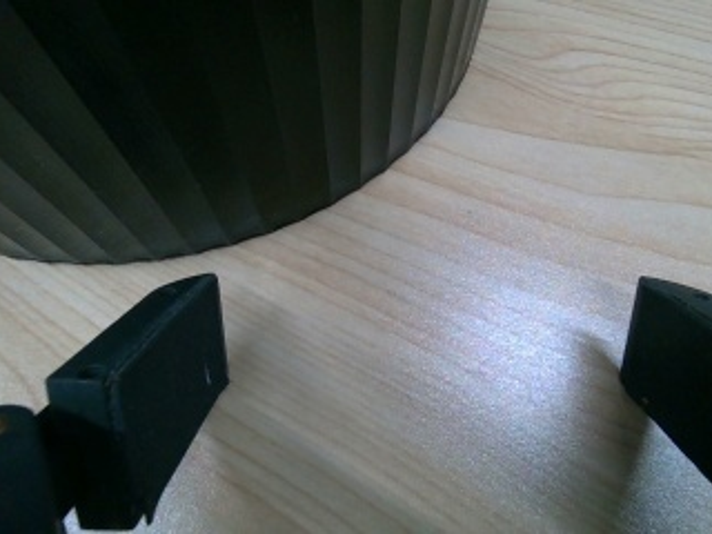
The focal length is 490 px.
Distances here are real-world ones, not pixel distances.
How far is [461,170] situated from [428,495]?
77mm

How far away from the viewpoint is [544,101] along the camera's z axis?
134 millimetres

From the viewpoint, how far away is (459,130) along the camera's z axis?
0.130 meters

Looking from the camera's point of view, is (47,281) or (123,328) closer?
(123,328)

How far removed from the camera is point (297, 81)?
0.083 m

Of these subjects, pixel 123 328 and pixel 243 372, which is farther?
pixel 243 372

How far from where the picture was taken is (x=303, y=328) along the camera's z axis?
106mm

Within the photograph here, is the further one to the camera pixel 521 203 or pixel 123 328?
pixel 521 203

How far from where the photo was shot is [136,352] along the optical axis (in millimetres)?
62

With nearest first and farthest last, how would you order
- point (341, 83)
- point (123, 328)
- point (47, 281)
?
point (123, 328) < point (341, 83) < point (47, 281)

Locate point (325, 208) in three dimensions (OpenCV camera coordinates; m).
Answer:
(-0.007, -0.015, 0.120)

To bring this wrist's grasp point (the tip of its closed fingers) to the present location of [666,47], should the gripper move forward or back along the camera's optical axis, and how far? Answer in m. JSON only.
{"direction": "forward", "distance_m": 0.031}

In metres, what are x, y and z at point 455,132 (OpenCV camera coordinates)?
(0.027, -0.036, 0.129)

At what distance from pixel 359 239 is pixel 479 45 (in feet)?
0.254

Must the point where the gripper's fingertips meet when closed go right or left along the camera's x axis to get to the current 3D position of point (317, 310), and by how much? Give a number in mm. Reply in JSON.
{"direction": "left", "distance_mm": 23}

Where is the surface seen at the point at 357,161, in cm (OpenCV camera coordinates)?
(0.0, -2.4, 11.1)

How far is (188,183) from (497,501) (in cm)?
8.3

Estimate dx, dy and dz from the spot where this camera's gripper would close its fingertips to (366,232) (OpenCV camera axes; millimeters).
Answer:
(-12, -15, 4)

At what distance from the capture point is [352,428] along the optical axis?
95 millimetres

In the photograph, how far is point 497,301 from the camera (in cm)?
10.6

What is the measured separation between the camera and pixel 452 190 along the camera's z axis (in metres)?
0.121

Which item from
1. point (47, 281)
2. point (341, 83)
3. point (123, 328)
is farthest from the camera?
point (47, 281)

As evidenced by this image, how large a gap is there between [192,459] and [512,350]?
0.068m

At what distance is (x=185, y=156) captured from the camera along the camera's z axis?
3.38 inches

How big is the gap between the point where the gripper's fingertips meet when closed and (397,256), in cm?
1.0

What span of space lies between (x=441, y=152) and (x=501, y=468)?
0.078m

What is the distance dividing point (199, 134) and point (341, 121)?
0.029m
